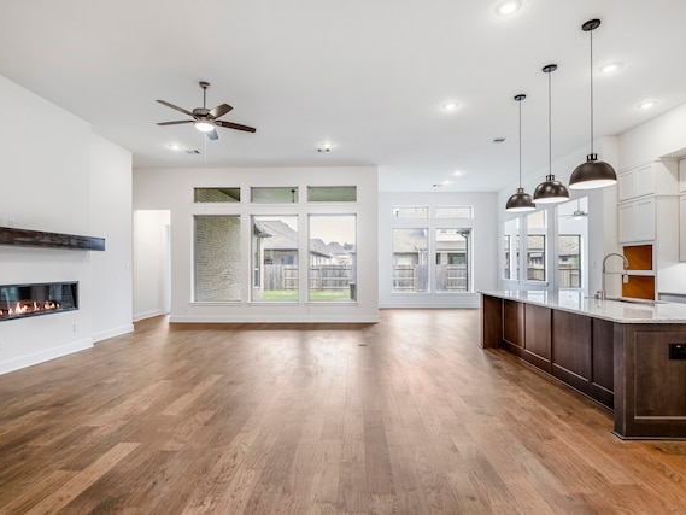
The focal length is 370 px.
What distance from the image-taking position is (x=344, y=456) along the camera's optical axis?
7.81 feet

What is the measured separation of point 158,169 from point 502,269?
918 cm

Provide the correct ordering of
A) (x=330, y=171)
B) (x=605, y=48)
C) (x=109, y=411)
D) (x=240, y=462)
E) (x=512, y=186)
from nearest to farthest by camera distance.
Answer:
(x=240, y=462)
(x=109, y=411)
(x=605, y=48)
(x=330, y=171)
(x=512, y=186)

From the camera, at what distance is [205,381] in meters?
3.90

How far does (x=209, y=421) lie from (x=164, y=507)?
106 centimetres

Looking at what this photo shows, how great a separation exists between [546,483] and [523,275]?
8.11 m

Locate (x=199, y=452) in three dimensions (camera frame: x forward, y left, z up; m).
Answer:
(2.41, 0.94, -1.27)

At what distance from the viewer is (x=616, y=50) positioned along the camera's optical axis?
3.74 m

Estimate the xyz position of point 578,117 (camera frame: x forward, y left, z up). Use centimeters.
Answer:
(546, -338, 201)

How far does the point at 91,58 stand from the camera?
149 inches

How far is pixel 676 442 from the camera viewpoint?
265 cm

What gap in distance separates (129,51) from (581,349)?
5279mm

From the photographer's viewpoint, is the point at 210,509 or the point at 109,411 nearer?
the point at 210,509

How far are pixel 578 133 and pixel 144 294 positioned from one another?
9503 mm

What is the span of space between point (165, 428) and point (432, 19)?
3.97 m

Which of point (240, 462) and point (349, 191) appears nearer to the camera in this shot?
point (240, 462)

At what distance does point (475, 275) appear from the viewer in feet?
35.7

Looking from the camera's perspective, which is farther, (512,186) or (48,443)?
(512,186)

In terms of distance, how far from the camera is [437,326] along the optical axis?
25.0 feet

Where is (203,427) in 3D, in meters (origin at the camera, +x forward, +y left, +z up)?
(2.79, 1.06, -1.29)

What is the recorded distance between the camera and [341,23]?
329 centimetres

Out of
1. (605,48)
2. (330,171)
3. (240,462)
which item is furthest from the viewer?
(330,171)

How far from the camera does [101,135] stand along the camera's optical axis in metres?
6.07
